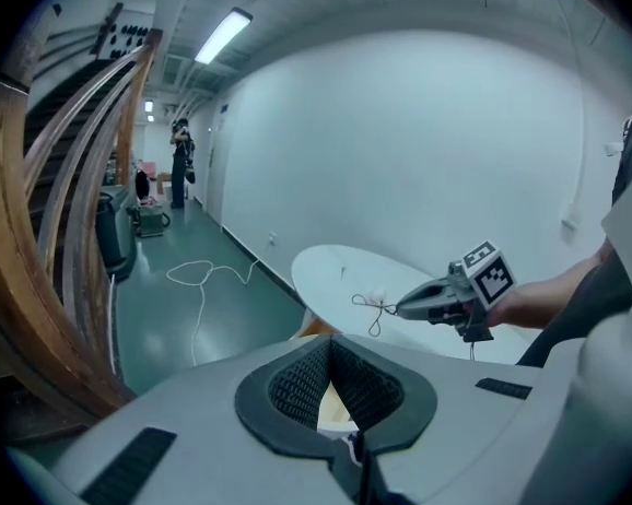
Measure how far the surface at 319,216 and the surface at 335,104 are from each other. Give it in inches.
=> 31.0 in
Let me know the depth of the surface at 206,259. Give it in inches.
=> 62.6 in
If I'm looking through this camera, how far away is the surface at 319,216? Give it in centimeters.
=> 111.3 cm
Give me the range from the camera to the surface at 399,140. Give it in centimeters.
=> 70.3 cm
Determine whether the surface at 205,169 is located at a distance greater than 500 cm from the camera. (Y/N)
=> N
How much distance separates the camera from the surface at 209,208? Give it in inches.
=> 101.9 in
